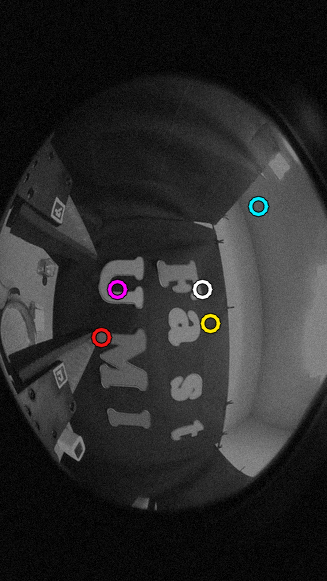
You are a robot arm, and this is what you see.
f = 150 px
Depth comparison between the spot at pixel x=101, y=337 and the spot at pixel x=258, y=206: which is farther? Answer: spot at pixel x=258, y=206
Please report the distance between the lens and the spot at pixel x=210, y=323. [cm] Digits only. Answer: 70.9
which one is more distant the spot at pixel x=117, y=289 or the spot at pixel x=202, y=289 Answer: spot at pixel x=202, y=289
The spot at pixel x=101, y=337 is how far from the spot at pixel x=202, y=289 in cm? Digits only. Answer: 62.1
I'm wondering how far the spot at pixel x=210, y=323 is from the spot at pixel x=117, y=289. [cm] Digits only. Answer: 55.8
